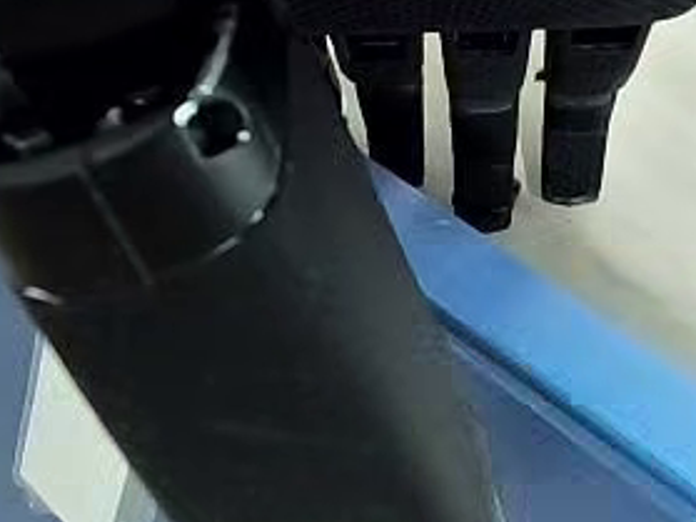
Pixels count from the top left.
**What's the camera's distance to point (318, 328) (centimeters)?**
6.3 centimeters

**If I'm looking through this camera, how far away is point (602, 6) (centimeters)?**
6.7 centimeters

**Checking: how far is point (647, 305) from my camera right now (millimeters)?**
179 millimeters

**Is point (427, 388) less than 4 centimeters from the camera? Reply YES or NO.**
NO

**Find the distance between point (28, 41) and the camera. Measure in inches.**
2.2 inches

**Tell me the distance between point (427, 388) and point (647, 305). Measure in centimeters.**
12.5 centimeters

